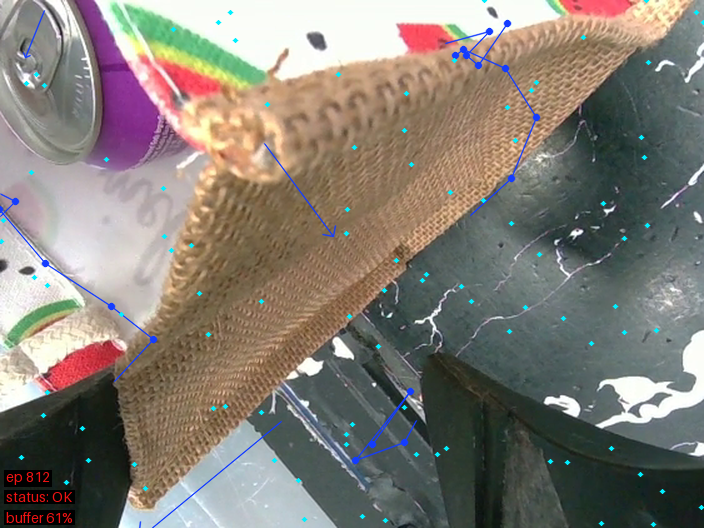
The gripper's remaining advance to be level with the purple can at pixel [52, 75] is 2 inches.
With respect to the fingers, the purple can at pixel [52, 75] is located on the left.
